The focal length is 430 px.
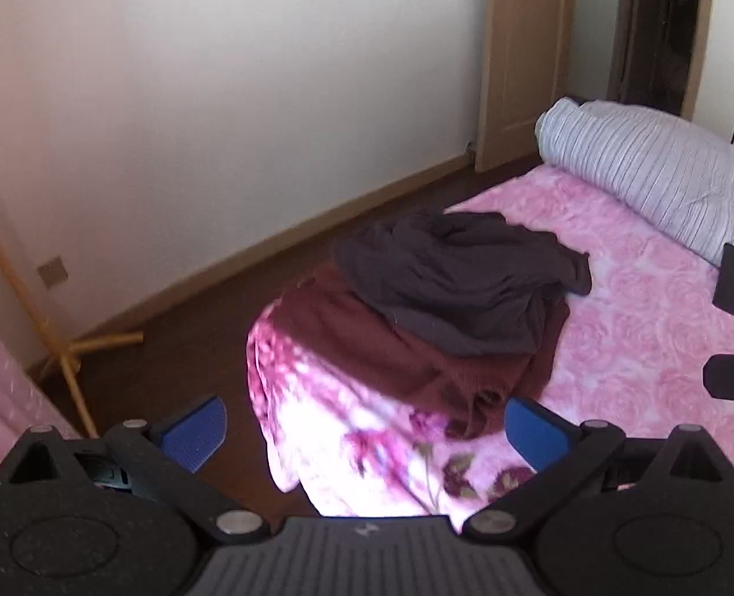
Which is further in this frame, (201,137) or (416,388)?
(201,137)

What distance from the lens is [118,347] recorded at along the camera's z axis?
1.364 metres

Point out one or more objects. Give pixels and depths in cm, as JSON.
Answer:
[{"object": "pink floral bed", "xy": [665, 364], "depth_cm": 55.4}, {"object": "rolled striped duvet", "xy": [694, 190], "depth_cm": 74.7}, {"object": "maroon knit garment", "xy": [375, 353], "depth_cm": 56.5}, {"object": "crumpled dark grey garment", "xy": [457, 277], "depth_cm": 60.0}, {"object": "black phone", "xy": [732, 280], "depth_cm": 63.8}]

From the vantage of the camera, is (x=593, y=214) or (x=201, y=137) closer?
(x=593, y=214)

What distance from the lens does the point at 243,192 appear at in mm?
1510

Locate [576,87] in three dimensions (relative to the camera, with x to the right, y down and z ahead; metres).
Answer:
(1.862, -1.884, 3.183)

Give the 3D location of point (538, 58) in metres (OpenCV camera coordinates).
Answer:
(0.952, -1.336, 1.992)

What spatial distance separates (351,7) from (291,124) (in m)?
0.516

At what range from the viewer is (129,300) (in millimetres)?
1407

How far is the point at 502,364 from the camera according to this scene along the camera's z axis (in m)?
0.517

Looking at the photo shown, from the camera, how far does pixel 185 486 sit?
70 mm

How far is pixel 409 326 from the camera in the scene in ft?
1.871

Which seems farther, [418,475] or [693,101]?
[693,101]

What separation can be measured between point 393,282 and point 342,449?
0.245 metres

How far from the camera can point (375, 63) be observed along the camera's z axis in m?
1.558

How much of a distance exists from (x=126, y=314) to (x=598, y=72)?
3.869 metres

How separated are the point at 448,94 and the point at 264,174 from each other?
101.6 cm

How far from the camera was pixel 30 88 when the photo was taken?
32.10 inches
